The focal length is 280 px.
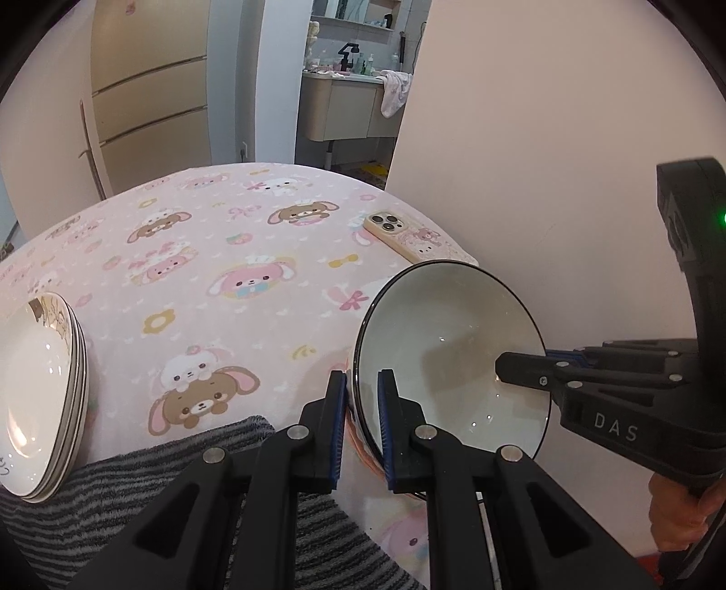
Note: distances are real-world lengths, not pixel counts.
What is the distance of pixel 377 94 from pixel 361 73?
1.385 ft

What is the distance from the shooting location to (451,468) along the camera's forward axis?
0.200ft

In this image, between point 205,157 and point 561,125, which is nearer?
point 561,125

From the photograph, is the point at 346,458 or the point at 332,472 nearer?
the point at 332,472

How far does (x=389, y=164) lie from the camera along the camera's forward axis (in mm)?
2191

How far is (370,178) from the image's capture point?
80.84 inches

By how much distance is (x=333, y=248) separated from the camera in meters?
0.312

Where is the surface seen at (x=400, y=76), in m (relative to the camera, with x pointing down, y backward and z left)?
(-1.385, -1.250, -0.228)

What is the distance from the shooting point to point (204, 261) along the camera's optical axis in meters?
0.268

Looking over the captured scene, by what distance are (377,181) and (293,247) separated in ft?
6.466

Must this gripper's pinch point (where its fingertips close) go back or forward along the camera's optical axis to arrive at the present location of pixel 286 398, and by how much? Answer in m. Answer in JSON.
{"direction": "forward", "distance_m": 0.065}

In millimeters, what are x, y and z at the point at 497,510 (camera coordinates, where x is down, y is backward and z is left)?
(53, -51, -35)

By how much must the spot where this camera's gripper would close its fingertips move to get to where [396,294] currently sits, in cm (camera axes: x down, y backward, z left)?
(-4.1, -0.9, -1.7)

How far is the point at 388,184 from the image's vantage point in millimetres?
600

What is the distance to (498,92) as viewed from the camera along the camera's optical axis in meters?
0.301

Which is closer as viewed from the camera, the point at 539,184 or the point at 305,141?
the point at 539,184

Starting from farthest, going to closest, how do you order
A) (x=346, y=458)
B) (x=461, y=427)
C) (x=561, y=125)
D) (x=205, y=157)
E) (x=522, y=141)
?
(x=205, y=157), (x=522, y=141), (x=561, y=125), (x=346, y=458), (x=461, y=427)

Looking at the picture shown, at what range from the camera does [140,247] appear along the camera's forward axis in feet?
0.876

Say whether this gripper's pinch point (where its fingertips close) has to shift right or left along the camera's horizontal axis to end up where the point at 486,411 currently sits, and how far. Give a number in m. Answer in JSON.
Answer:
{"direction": "right", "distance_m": 0.074}

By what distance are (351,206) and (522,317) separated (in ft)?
0.978

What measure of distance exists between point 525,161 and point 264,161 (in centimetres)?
138.9

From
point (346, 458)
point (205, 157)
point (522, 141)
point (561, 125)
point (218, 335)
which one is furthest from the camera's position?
point (205, 157)

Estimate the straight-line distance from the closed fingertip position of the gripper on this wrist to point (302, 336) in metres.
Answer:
0.113

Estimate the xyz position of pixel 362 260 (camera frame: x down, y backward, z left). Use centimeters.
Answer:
(-5.0, -30.6, 0.0)

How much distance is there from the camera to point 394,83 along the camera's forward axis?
126.2 cm

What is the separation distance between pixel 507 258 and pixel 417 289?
0.372 metres

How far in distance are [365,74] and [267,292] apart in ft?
6.774
